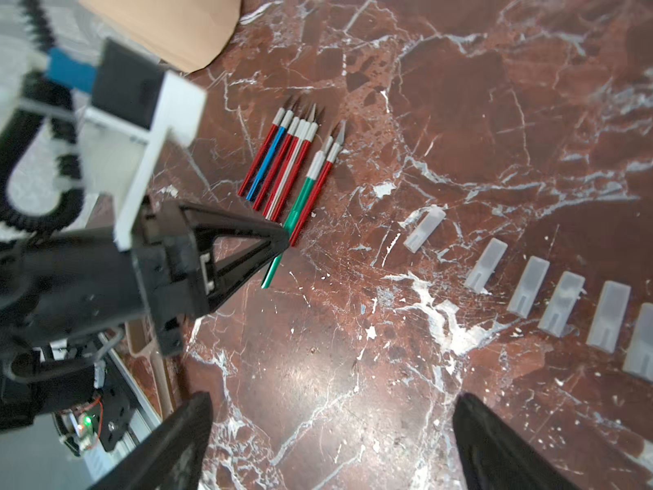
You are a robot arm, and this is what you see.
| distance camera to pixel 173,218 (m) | 0.166 |
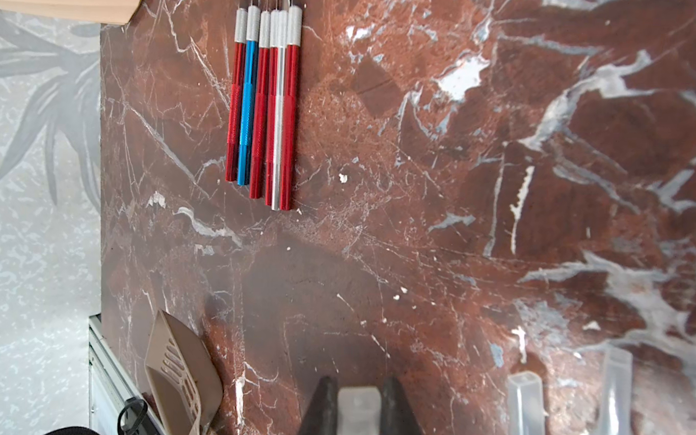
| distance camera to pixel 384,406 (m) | 0.084 |
